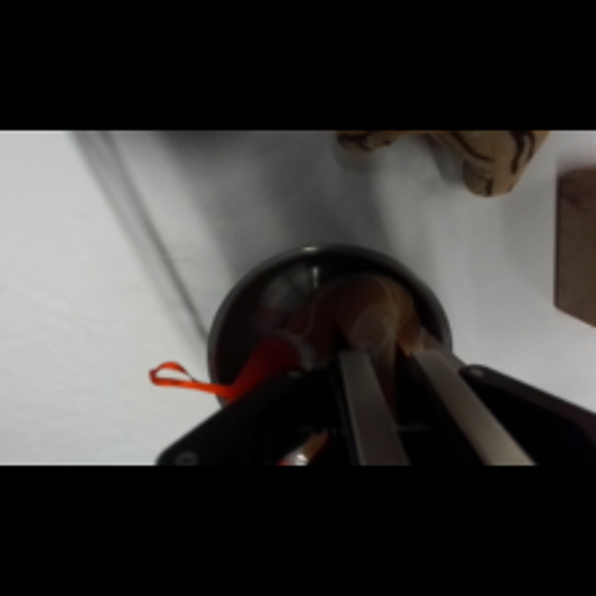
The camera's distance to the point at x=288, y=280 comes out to 19.3 cm.
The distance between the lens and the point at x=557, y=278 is 21.0 cm.
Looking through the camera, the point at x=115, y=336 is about 22.8 cm away.
